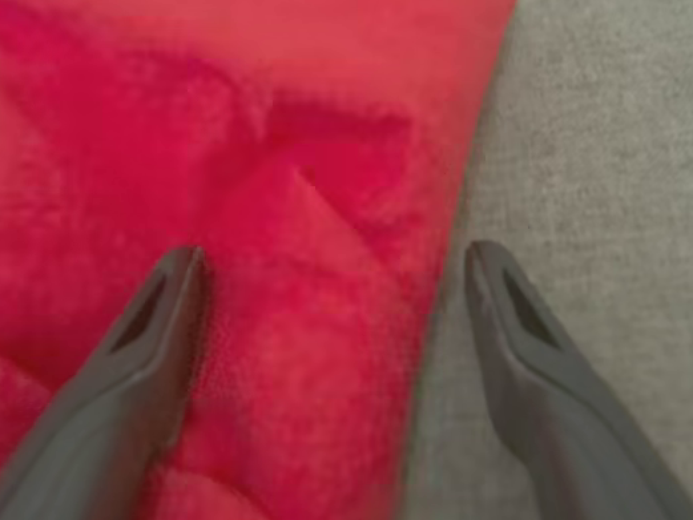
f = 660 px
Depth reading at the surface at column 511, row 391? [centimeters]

8.8

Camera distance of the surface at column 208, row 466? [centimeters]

8.8

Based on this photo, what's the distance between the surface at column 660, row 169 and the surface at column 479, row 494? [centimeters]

6.5

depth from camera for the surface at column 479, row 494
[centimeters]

9.7

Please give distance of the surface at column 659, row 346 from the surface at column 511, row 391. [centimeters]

2.8

